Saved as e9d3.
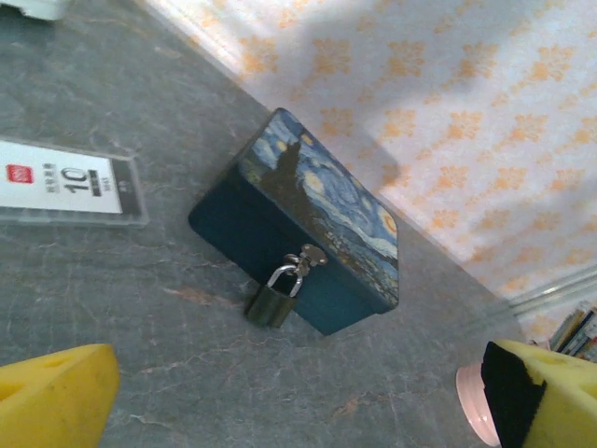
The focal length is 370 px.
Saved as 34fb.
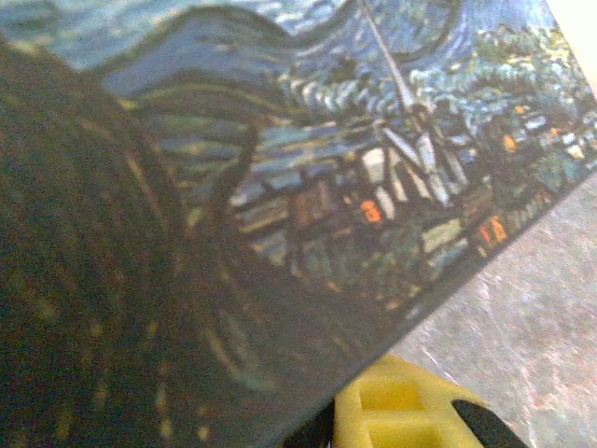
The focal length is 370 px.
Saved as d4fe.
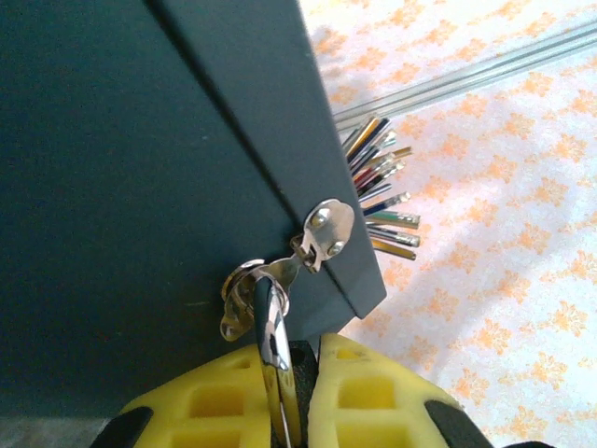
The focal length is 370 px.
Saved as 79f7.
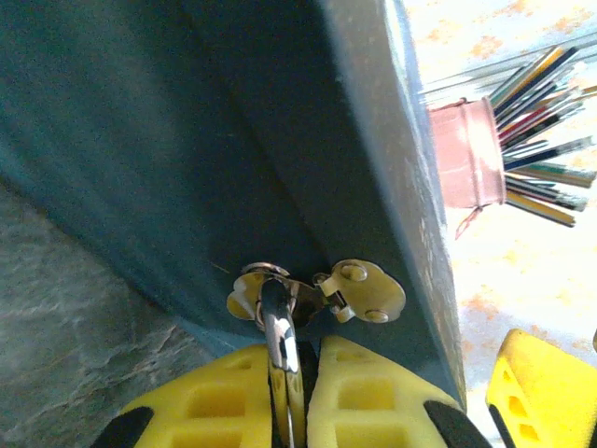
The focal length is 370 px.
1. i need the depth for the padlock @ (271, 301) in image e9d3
Approximately 27.7 centimeters
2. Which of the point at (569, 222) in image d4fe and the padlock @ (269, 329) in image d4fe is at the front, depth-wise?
The padlock @ (269, 329) in image d4fe
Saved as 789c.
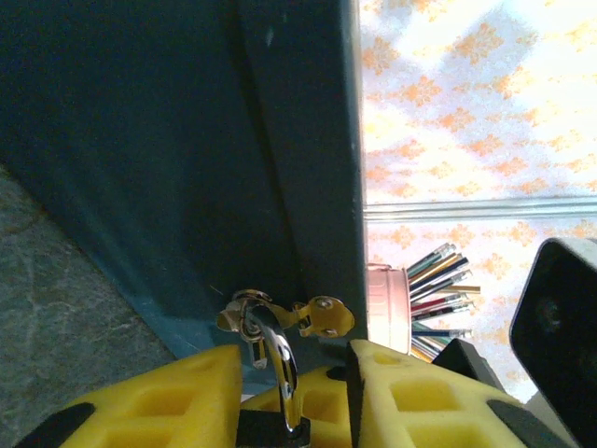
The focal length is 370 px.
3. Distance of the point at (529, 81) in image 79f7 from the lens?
Approximately 27.1 centimeters
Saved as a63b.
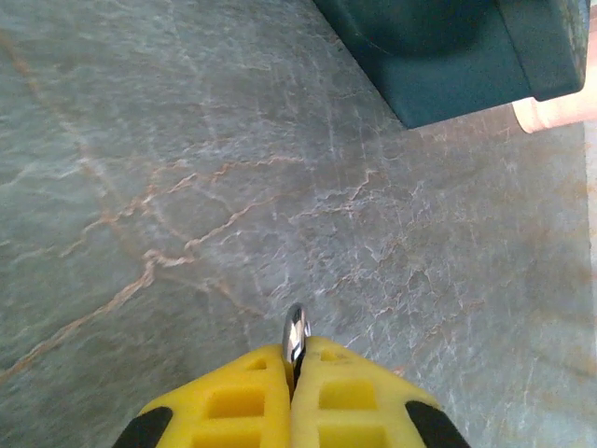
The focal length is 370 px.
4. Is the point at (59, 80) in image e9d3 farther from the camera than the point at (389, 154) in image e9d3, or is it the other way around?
The point at (389, 154) in image e9d3
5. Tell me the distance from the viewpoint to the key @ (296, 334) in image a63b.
Approximately 8.5 centimeters
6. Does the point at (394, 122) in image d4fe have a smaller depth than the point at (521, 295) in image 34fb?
No
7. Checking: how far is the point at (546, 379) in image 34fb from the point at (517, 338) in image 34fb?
Approximately 2.7 centimeters
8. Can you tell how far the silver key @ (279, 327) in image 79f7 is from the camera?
Approximately 7.0 centimeters
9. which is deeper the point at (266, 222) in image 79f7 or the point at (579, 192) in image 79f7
The point at (579, 192) in image 79f7
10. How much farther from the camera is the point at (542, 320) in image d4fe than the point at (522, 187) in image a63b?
28.5 centimeters
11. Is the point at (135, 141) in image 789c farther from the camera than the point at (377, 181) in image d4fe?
No
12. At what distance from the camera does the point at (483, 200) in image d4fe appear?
Approximately 68.9 centimeters
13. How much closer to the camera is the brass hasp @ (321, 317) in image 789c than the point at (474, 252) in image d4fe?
57.1 centimeters
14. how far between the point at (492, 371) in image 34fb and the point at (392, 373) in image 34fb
Approximately 12.4 centimeters
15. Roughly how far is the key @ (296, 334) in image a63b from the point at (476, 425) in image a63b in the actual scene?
Approximately 21.5 centimeters
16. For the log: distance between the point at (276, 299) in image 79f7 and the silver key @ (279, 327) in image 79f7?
Approximately 0.6 centimeters
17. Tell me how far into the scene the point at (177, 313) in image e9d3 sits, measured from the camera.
Approximately 24.4 centimeters
